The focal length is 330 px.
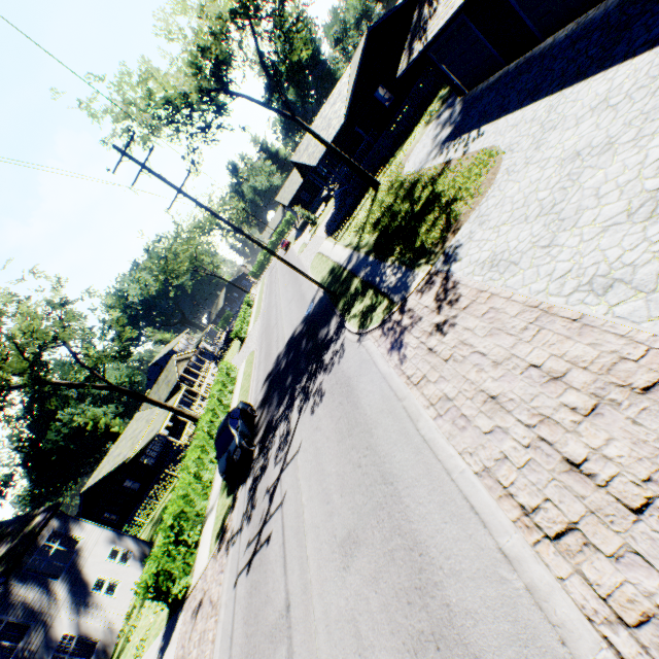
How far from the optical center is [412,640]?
4992 mm

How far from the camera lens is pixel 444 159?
1541 centimetres

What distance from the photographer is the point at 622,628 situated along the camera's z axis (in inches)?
130

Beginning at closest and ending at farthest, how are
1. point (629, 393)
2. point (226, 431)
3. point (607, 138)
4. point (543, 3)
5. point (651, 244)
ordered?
point (629, 393)
point (651, 244)
point (607, 138)
point (543, 3)
point (226, 431)

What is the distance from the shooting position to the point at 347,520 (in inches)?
303

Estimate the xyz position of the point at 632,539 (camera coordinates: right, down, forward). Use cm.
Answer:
(329, 228, 358)

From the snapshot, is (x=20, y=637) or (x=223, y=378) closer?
(x=20, y=637)

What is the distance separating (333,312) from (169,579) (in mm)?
13484

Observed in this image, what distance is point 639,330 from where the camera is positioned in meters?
4.64

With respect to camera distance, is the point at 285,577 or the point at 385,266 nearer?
the point at 285,577

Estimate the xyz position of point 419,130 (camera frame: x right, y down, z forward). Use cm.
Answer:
(627, -1386, 2292)

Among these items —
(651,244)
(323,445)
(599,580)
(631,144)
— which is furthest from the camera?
(323,445)

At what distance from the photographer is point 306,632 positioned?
6.91 m

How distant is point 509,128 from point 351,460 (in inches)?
481

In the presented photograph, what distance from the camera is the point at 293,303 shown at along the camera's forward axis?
92.2 feet

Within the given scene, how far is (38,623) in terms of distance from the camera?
687 inches

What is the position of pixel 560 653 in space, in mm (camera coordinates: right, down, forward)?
(2518, 3528, 3590)

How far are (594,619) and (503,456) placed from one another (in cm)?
207

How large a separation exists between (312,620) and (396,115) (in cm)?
3408

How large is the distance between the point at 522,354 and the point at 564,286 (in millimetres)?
1500

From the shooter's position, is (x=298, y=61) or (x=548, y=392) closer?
(x=548, y=392)

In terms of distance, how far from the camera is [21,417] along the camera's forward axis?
6650cm

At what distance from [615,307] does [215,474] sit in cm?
2027
